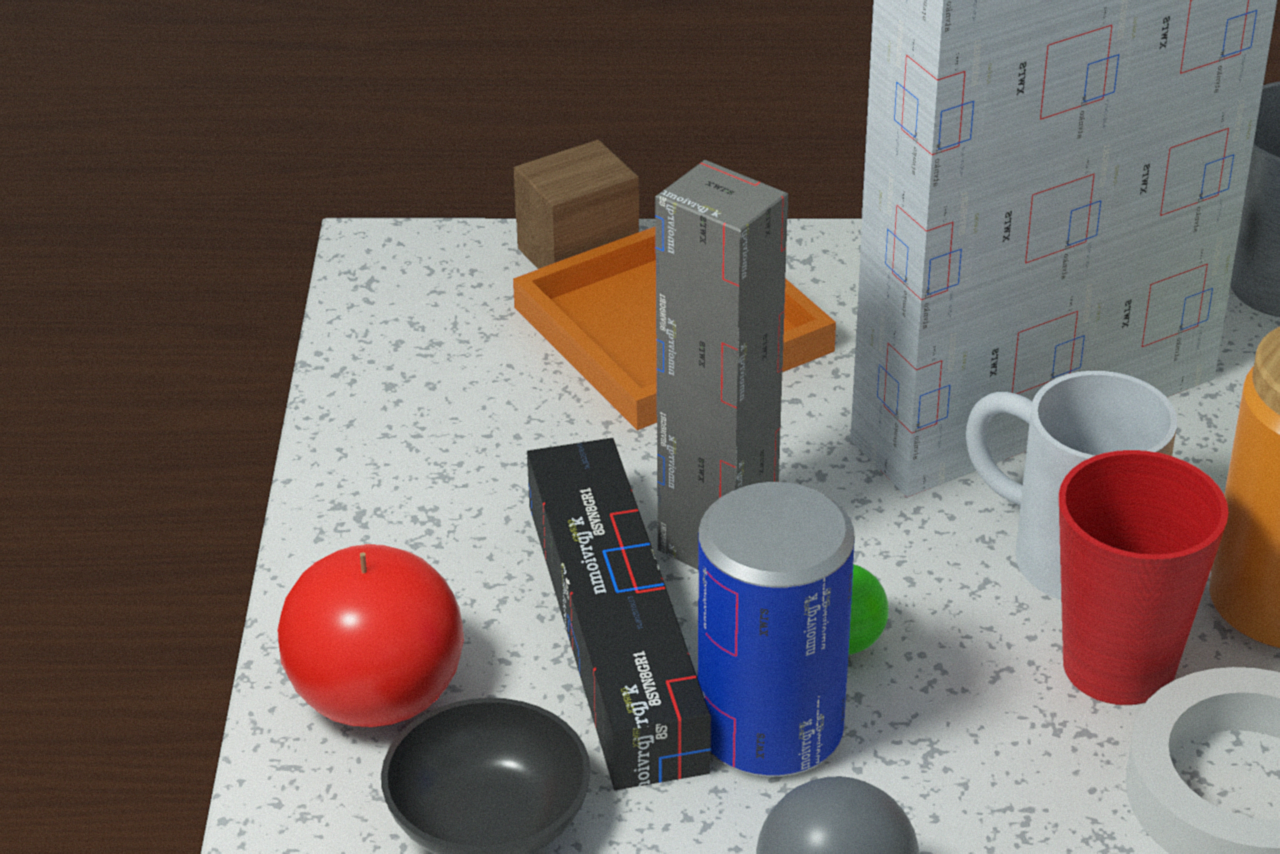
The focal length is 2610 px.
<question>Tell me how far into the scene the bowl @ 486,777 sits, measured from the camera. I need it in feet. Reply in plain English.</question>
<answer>It's about 3.8ft away.</answer>
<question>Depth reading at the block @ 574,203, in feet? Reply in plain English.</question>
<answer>4.7ft, roughly.</answer>
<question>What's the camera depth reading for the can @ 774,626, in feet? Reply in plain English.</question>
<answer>The camera is 3.6ft from the can @ 774,626.</answer>
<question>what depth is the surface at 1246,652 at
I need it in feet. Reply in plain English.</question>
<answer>About 4.0ft from the camera.</answer>
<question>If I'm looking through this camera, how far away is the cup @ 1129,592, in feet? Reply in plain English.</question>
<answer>The depth is 3.7ft.</answer>
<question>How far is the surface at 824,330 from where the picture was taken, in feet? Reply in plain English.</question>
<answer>Estimated at 4.5ft.</answer>
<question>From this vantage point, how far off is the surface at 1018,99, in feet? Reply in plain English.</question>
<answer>About 3.9ft.</answer>
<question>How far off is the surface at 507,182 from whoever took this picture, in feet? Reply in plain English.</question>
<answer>Roughly 9.0ft.</answer>
